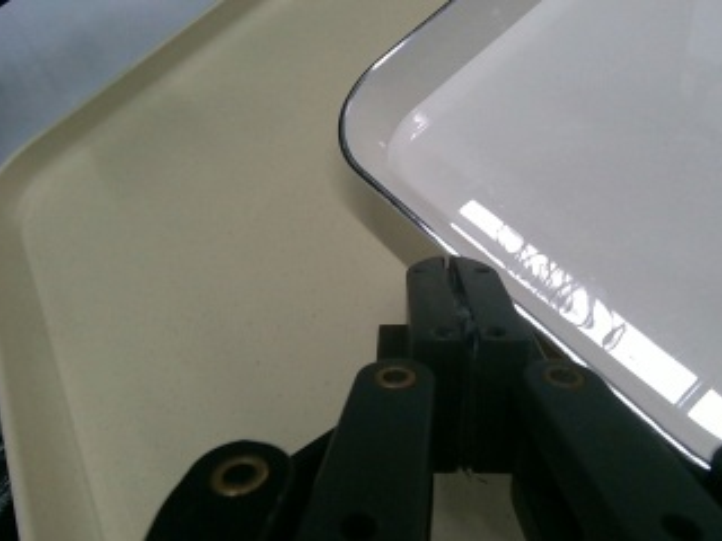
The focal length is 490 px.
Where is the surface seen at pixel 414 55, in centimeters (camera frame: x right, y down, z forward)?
(1.9, -7.5, 16.9)

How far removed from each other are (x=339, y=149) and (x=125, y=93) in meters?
0.12

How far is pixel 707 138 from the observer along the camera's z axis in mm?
116

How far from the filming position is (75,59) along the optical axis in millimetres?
279

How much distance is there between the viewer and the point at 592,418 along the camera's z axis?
5.8 cm

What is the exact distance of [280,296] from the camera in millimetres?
145

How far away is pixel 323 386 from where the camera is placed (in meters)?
0.12

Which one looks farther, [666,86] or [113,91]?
[113,91]

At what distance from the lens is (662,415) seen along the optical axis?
0.09 metres

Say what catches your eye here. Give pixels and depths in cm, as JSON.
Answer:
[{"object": "dish", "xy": [659, 170], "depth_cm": 11.7}]

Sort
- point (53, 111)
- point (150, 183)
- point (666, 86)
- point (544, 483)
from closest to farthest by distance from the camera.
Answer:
point (544, 483) → point (666, 86) → point (150, 183) → point (53, 111)

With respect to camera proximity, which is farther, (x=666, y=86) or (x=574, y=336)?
(x=666, y=86)

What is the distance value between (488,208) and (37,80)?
27.4 centimetres

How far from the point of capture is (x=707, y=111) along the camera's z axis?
119 millimetres

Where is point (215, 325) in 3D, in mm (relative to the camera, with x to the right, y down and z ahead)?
(-42, 16, 148)

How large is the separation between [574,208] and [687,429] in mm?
57

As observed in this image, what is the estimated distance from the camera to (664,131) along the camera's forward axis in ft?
0.40

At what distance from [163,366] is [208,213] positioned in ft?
0.18
